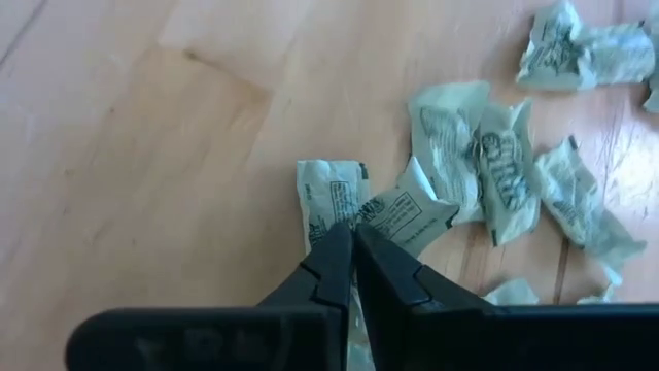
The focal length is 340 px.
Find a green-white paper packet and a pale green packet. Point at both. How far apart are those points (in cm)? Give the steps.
Green-white paper packet: at (511, 201), depth ≈ 12.6 cm
Pale green packet: at (568, 190), depth ≈ 13.7 cm
Gap in the image plane ≈ 3.1 cm
Depth gap = 13.7 − 12.6 = 1.1 cm
Straight-line distance = √(gap in the image plane² + depth gap²) = √(3.1² + 1.1²) = 3.3 cm
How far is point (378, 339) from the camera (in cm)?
8.3
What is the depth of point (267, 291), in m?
0.108
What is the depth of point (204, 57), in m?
0.116
